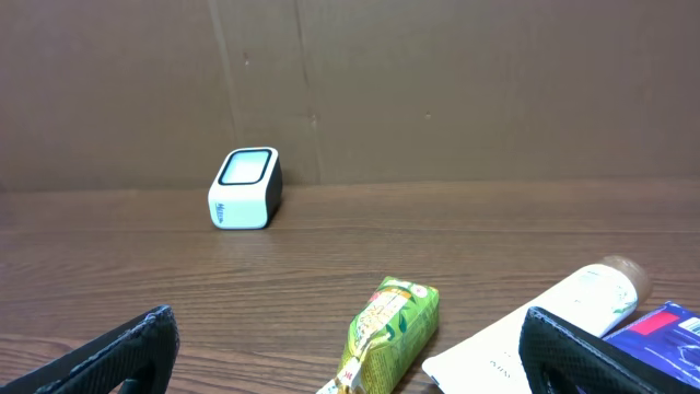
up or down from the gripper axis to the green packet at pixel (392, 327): Down.
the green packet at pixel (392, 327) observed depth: 26 cm.
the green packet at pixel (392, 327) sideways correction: 3 cm to the right.
